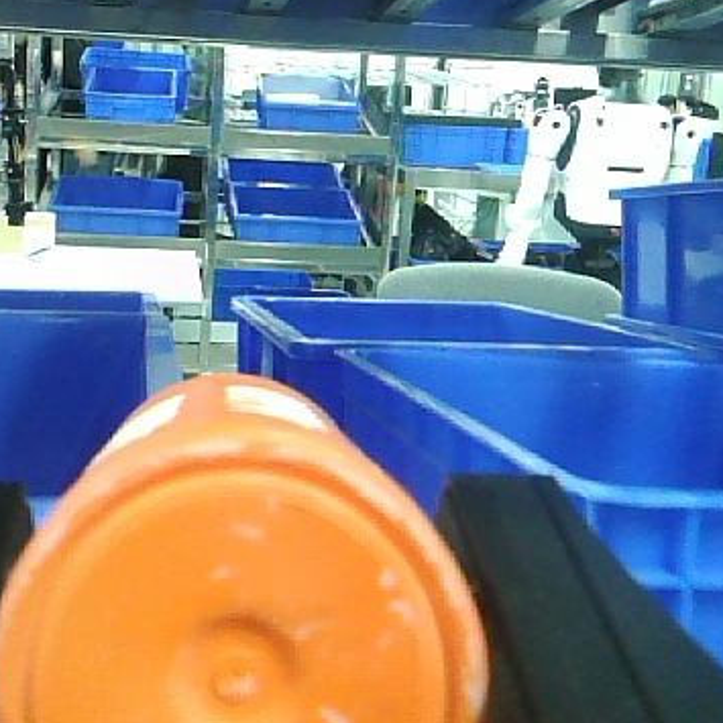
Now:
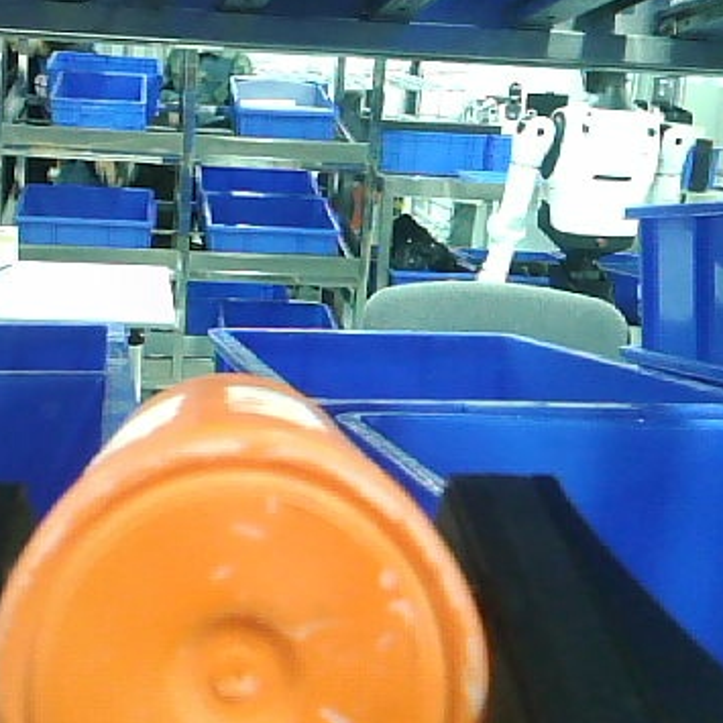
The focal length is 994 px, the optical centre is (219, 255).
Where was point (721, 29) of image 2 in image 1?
[692, 28]
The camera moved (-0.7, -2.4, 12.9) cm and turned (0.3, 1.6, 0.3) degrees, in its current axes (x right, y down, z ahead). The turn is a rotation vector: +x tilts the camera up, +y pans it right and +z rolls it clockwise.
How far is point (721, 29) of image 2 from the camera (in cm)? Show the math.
Match in image 1: (692, 28)
Lens distortion: small
Without the rotation = (692, 28) rotated by (-0.3, -1.6, -0.3) degrees = (657, 34)
Shift in x = 657 - 721 = -64 px
Pixels from centre = 657 - 219 = 438 px
Depth = (focal length * move right - pixels from centre * move ahead) / shift = (994 * (-0.7) - 438 * 12.9) / (-64) = (-695.8 - 5650.2) / (-64) = -6346 / (-64) = 99.2 cm
